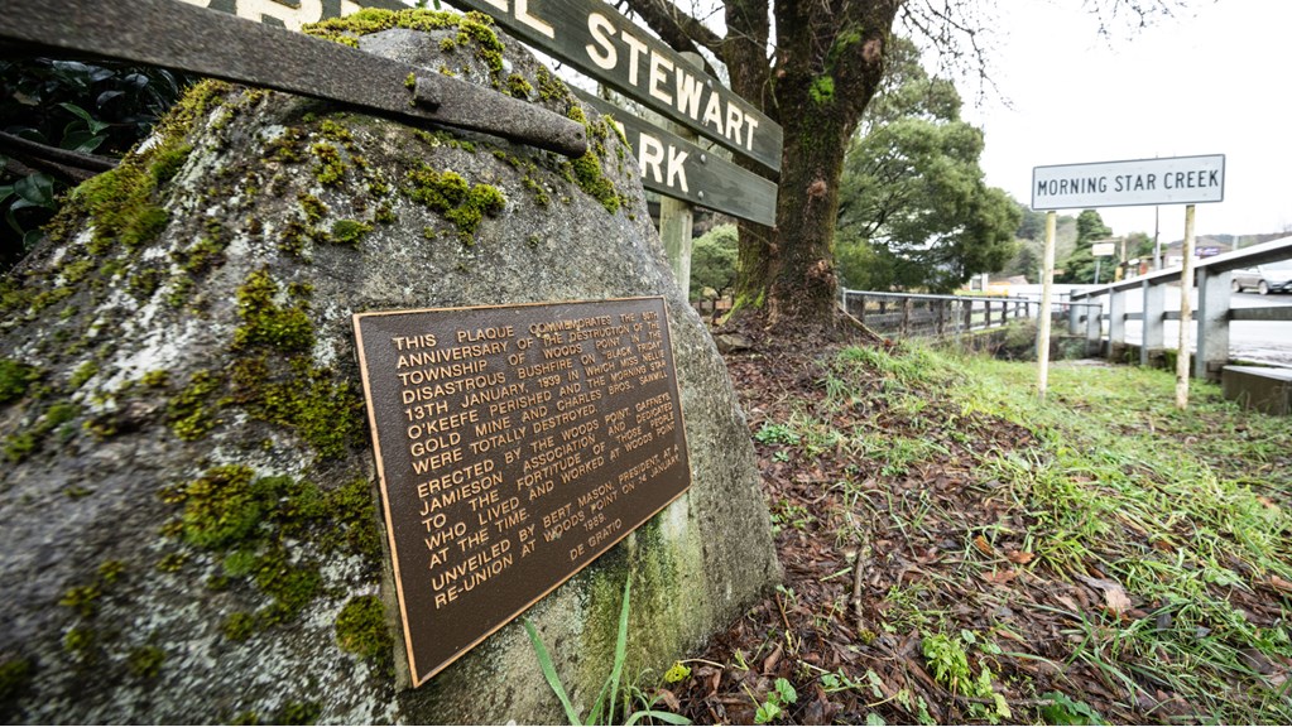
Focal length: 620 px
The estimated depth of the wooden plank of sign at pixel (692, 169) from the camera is 2.007 meters.
